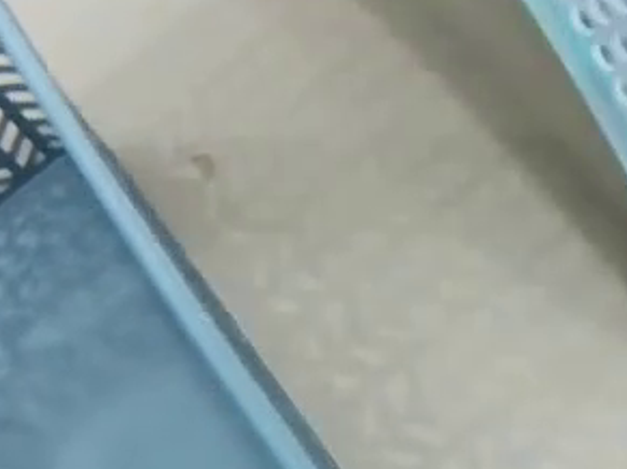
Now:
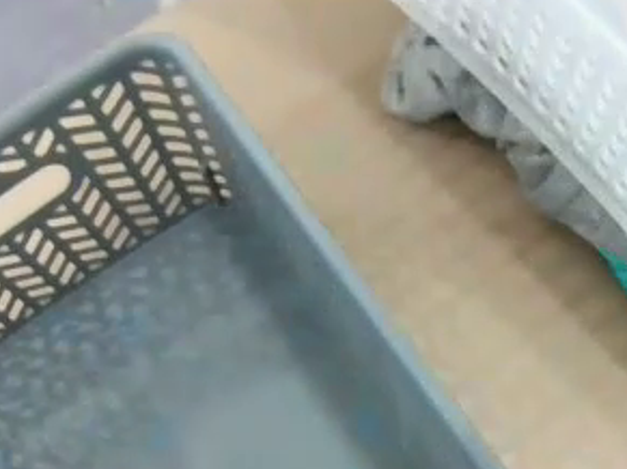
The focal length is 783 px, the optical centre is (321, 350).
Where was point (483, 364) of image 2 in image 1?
[423, 335]
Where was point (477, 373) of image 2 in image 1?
[415, 347]
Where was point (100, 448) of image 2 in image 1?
out of view
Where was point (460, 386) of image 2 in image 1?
[392, 366]
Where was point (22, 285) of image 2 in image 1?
out of view
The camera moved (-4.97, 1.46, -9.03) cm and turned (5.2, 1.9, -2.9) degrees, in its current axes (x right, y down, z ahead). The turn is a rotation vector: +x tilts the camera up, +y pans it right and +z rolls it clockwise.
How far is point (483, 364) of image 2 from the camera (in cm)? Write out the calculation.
Same point in image 1: (423, 335)
Lens distortion: small
Without the rotation = (423, 335) rotated by (-5.2, -1.9, 2.9) degrees = (396, 411)
Disparity in x = 396 − 483 = -87 px
Pixels from centre = 396 − 321 = 75 px
Depth = (focal length × move right − pixels from centre × move ahead) ÷ disparity = (783 × (-4.97) − 75 × (-9.03)) ÷ (-87) = (-3891.51 − (-677.25)) ÷ (-87) = -3214.26 ÷ (-87) = 36.9 cm
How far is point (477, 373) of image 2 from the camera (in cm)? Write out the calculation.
Same point in image 1: (415, 347)
Lens distortion: small
Without the rotation = (415, 347) rotated by (-5.2, -1.9, 2.9) degrees = (387, 422)
Disparity in x = 387 − 477 = -90 px
Pixels from centre = 387 − 321 = 66 px
Depth = (focal length × move right − pixels from centre × move ahead) ÷ disparity = (783 × (-4.97) − 66 × (-9.03)) ÷ (-90) = (-3891.51 − (-595.98)) ÷ (-90) = -3295.53 ÷ (-90) = 36.6 cm
